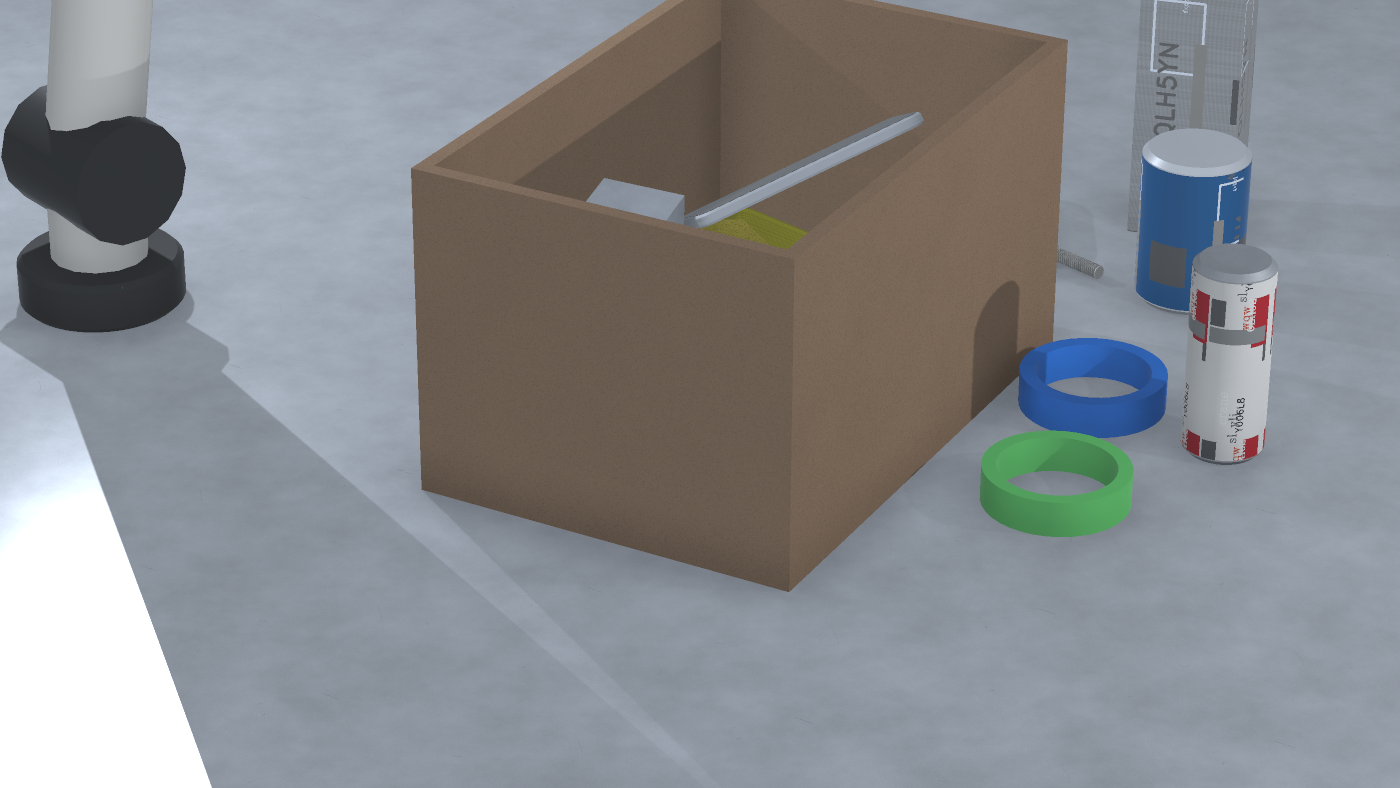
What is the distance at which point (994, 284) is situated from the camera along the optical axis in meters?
2.528

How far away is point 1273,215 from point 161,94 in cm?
85.4

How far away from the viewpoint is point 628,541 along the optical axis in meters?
2.394

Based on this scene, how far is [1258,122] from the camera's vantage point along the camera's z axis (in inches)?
117.26

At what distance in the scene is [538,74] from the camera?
3057 mm

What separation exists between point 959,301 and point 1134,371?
164mm

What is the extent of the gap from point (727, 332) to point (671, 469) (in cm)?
10.8

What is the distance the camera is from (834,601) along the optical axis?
7.676 feet

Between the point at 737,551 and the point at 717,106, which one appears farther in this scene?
the point at 717,106

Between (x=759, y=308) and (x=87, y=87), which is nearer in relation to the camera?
(x=759, y=308)

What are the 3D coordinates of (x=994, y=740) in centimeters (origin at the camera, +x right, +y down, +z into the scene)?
(16.5, 19.4, 220.3)

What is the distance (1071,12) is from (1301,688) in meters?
1.039

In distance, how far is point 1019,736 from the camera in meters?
2.207

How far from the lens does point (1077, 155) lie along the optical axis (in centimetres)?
292.2

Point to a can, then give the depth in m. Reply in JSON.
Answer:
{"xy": [1187, 209], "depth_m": 2.644}

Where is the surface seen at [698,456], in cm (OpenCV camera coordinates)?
(-0.1, 3.7, 234.1)

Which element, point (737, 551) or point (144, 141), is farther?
point (144, 141)

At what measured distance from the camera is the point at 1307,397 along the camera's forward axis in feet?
8.452
